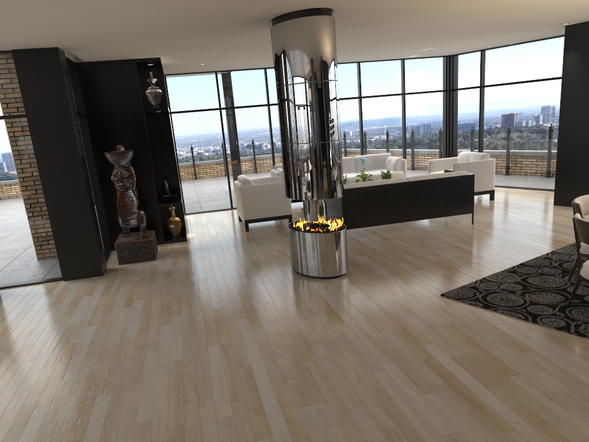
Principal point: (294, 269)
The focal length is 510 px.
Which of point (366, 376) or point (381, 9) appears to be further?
point (381, 9)

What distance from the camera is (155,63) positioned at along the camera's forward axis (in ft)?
24.8

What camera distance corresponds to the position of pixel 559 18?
22.5ft

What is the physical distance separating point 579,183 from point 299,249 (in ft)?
16.8

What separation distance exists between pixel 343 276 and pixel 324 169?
1.22m

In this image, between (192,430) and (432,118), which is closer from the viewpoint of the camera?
(192,430)

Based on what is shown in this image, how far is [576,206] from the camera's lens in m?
4.62

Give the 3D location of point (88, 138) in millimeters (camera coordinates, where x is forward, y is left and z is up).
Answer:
(7396, 2995, 1903)

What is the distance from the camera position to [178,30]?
17.8 feet

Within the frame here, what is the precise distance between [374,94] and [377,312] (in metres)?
7.48

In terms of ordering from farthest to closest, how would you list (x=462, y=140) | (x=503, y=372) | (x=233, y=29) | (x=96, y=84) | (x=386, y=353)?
(x=462, y=140) > (x=96, y=84) > (x=233, y=29) > (x=386, y=353) > (x=503, y=372)

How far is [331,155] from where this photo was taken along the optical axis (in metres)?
5.27

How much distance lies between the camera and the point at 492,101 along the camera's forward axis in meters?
10.3

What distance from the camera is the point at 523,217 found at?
7757mm

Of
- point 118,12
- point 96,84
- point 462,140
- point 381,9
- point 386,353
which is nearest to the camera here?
point 386,353

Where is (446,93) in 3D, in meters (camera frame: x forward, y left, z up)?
(11.07, -3.30, 3.84)

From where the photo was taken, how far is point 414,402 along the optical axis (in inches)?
125

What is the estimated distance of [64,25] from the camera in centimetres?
466

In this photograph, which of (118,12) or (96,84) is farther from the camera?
(96,84)

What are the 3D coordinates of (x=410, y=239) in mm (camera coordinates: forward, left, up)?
(7074, -1623, 425)

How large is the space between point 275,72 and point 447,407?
3920mm

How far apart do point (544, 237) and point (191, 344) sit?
4.83 meters

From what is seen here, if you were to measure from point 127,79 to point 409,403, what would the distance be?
630cm
